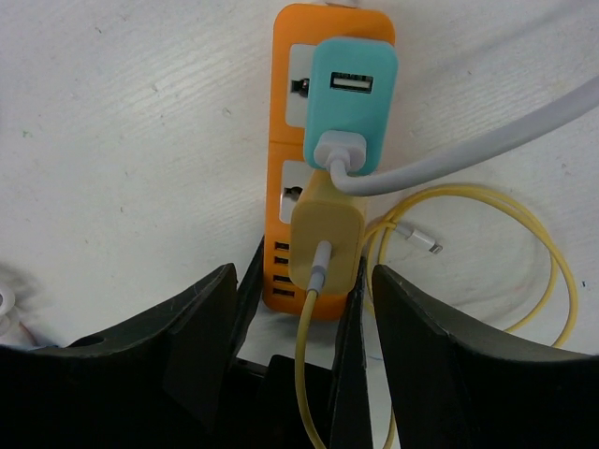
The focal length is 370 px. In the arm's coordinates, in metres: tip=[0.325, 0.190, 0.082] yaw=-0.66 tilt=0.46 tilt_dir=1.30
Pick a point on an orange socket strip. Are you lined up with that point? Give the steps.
Orange socket strip: pixel (302, 23)
Going straight down, the gripper lands at: (304, 272)
Gap right in the picture ≈ -0.006 m
Gap up in the picture ≈ 0.091 m
Picture right, in the arm's axes = (cos(yaw), sin(yaw)) = (cos(-0.66), sin(-0.66)) = (0.790, -0.613)
Picture up, in the arm's axes = (-sin(yaw), cos(yaw)) = (0.613, 0.790)
Move = gap right * picture right + gap up * picture up = -0.006 * (0.790, -0.613) + 0.091 * (0.613, 0.790) = (0.051, 0.076) m
Goal = tip + move = (0.325, 0.190) + (0.051, 0.076) = (0.376, 0.266) m
Length of the move = sqrt(0.051^2 + 0.076^2) = 0.092 m
Lined up (within 0.02 m)? 0.092 >= 0.02, so no
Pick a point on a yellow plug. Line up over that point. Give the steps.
Yellow plug: pixel (329, 215)
Going straight down, the gripper lands at: (304, 272)
Gap right in the picture ≈ 0.010 m
Gap up in the picture ≈ 0.027 m
Picture right, in the arm's axes = (cos(yaw), sin(yaw)) = (cos(-0.66), sin(-0.66)) = (0.790, -0.613)
Picture up, in the arm's axes = (-sin(yaw), cos(yaw)) = (0.613, 0.790)
Move = gap right * picture right + gap up * picture up = 0.010 * (0.790, -0.613) + 0.027 * (0.613, 0.790) = (0.024, 0.015) m
Goal = tip + move = (0.325, 0.190) + (0.024, 0.015) = (0.349, 0.205) m
Length of the move = sqrt(0.024^2 + 0.015^2) = 0.028 m
Already lined up (within 0.02 m)? 0.028 >= 0.02, so no
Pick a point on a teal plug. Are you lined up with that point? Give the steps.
Teal plug: pixel (354, 70)
Going straight down, the gripper lands at: (304, 272)
Gap right in the picture ≈ 0.016 m
Gap up in the picture ≈ 0.076 m
Picture right, in the arm's axes = (cos(yaw), sin(yaw)) = (cos(-0.66), sin(-0.66)) = (0.790, -0.613)
Picture up, in the arm's axes = (-sin(yaw), cos(yaw)) = (0.613, 0.790)
Move = gap right * picture right + gap up * picture up = 0.016 * (0.790, -0.613) + 0.076 * (0.613, 0.790) = (0.059, 0.050) m
Goal = tip + move = (0.325, 0.190) + (0.059, 0.050) = (0.384, 0.240) m
Length of the move = sqrt(0.059^2 + 0.050^2) = 0.077 m
Lined up (within 0.02 m)? 0.077 >= 0.02, so no
